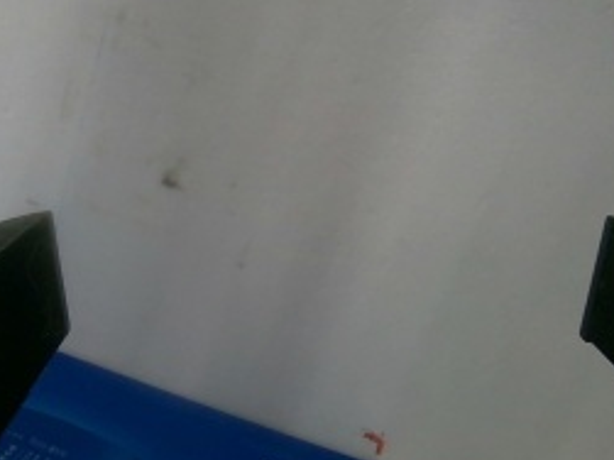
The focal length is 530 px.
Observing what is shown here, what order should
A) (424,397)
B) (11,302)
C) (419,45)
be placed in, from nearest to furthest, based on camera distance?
(11,302) < (419,45) < (424,397)

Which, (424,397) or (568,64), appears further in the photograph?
(424,397)

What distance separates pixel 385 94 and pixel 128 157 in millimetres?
101

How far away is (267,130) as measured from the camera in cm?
20.0

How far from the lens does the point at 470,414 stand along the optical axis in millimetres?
221

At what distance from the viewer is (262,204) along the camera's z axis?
0.205 m

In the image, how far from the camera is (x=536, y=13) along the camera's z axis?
0.192m

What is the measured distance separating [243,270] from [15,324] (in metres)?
0.136

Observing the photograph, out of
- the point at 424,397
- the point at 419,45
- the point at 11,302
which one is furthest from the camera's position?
the point at 424,397

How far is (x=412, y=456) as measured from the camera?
0.736ft

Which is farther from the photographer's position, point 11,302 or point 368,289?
point 368,289

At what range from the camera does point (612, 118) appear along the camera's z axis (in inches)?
7.81

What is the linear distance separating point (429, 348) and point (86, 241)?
144 mm

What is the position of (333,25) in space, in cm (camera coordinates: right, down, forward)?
(1.0, -7.5, 19.3)

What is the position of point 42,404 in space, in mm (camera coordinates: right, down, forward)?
(-98, 65, 191)

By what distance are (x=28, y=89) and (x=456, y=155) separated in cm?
16.6

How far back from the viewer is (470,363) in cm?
21.7

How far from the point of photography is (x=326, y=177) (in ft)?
0.667

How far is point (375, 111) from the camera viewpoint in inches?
7.82

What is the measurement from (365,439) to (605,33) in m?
0.179

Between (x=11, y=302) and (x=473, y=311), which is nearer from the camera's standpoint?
(x=11, y=302)

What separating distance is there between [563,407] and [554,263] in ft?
0.195

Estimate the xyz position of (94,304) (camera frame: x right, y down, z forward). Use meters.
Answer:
(-0.088, 0.031, 0.214)
